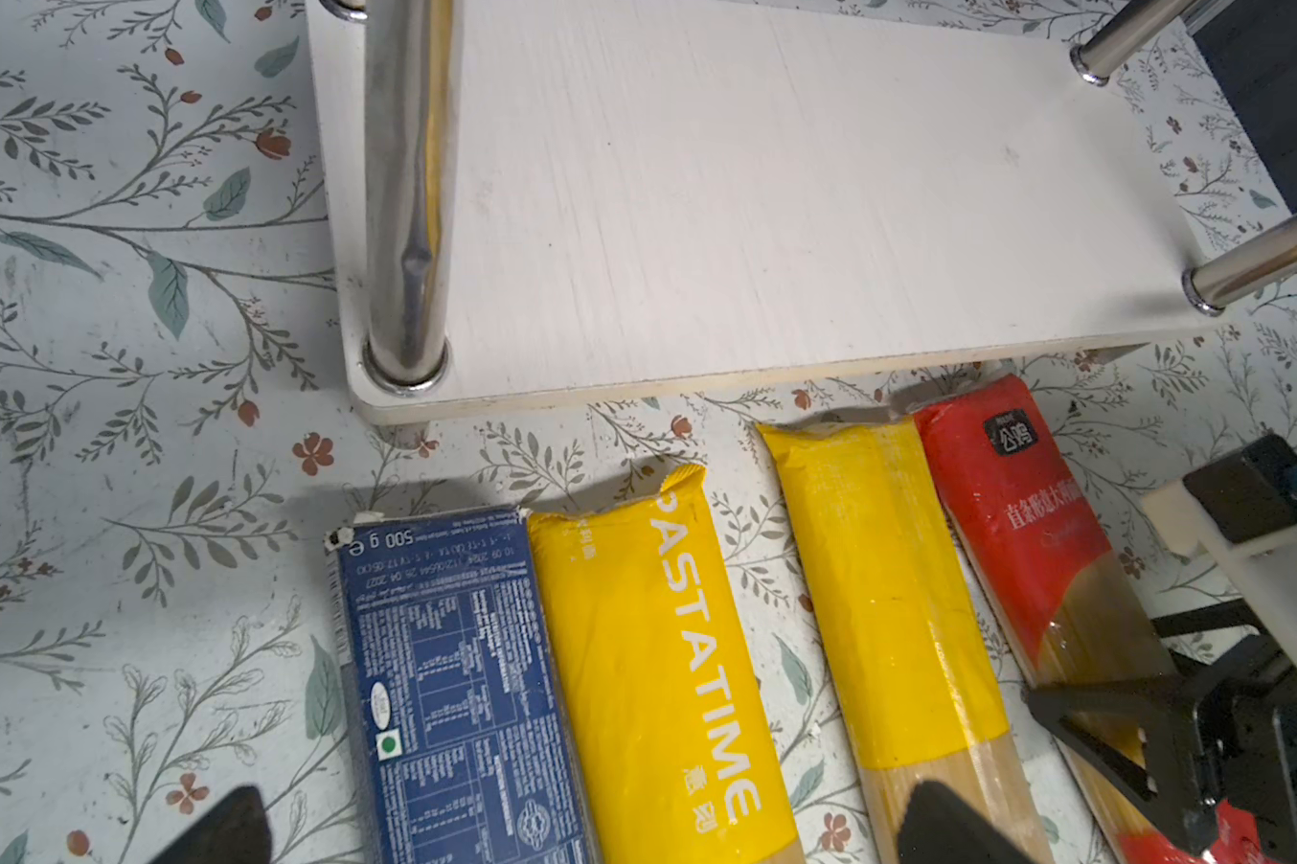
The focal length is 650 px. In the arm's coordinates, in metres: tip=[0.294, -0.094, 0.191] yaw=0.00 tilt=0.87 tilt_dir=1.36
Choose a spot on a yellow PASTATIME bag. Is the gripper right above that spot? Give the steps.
Yellow PASTATIME bag: pixel (664, 704)
Spot straight below the gripper: (474, 770)
Error right in the image ≈ 0.075 m
Error up in the image ≈ 0.021 m
Image right, in the arm's axes = (cos(yaw), sin(yaw)) = (cos(0.00), sin(0.00)) = (1.000, 0.000)
Image up, in the arm's axes = (-sin(yaw), cos(yaw)) = (0.000, 1.000)
Move = error right · image right + error up · image up = 0.075 · (1.000, 0.000) + 0.021 · (0.000, 1.000) = (0.075, 0.021) m
New position = tip + move = (0.294, -0.094) + (0.075, 0.021) = (0.369, -0.073) m
Length of the move = √(0.075² + 0.021²) = 0.078 m
Lined up (within 0.02 m)? 0.078 ≥ 0.02, so no
